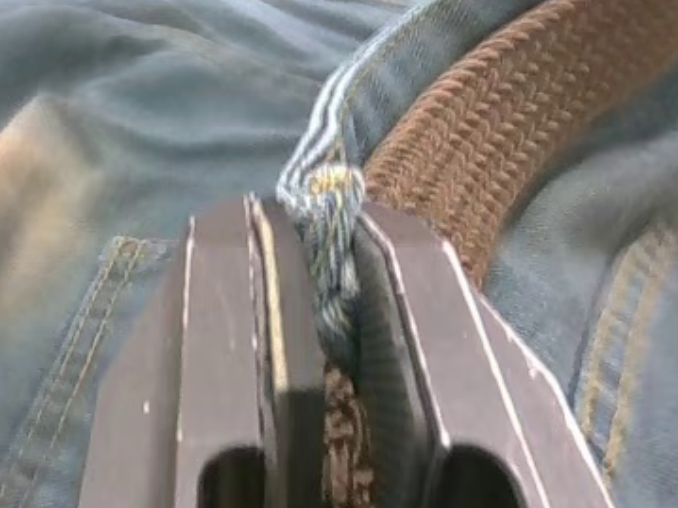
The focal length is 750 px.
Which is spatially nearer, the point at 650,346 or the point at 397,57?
the point at 397,57

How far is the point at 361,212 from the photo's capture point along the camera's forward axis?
0.085 meters

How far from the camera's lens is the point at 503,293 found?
15.2 cm

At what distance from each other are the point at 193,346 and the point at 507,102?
9.1 centimetres

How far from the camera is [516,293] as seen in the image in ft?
0.508

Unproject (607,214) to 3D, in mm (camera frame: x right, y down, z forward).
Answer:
(61, -9, 180)

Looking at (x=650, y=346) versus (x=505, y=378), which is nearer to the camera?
(x=505, y=378)

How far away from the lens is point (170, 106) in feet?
0.799

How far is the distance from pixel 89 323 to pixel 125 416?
0.383ft

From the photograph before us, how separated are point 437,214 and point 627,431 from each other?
0.228ft

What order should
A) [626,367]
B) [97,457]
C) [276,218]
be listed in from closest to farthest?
[97,457] → [276,218] → [626,367]

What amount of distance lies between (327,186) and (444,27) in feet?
0.197

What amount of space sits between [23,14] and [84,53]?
0.105 ft

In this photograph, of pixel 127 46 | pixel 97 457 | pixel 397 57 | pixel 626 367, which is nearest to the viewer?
pixel 97 457

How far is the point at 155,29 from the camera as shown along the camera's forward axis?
0.274 m

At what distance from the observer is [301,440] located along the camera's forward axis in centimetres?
6.4

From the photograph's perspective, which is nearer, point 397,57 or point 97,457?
point 97,457

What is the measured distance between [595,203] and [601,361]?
0.037m

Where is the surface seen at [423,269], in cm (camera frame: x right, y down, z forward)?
(0.8, 0.1, 7.5)

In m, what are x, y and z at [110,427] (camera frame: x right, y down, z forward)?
(-0.019, 0.015, 0.061)

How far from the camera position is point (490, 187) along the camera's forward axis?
137mm

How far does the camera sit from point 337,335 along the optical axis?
3.17 inches

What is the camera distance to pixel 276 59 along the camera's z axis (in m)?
0.261
